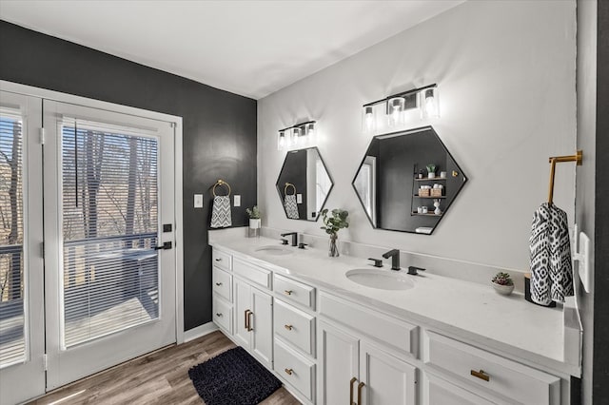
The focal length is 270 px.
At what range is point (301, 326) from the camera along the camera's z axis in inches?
65.7

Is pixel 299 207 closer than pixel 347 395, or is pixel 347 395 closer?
pixel 347 395

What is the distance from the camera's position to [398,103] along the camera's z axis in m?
1.76

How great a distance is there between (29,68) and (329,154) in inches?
85.2

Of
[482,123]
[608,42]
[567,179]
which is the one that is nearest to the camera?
[608,42]

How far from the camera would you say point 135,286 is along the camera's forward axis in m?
2.25

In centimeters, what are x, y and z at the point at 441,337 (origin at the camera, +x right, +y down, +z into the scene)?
(54, 54, 107)

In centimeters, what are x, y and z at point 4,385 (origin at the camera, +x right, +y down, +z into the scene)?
(-192, 117, 172)

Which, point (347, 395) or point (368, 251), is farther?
point (368, 251)

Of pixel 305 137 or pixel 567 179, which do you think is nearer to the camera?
pixel 567 179

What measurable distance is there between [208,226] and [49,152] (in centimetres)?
130

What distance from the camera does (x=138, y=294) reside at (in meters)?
2.26

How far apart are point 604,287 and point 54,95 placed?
2.82 metres

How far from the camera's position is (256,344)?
6.86 feet

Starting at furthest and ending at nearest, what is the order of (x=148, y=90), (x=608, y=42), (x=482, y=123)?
(x=148, y=90) > (x=482, y=123) > (x=608, y=42)

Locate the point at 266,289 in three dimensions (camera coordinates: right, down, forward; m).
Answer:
(-0.27, 0.63, 1.96)

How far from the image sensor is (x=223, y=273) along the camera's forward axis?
2504 mm

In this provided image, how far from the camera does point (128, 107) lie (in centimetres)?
219

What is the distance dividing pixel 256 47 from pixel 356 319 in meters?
2.00

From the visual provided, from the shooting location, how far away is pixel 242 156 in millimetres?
2938

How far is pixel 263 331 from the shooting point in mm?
2014

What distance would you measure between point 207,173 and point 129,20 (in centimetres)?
130

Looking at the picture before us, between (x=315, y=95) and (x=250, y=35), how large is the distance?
2.42 feet
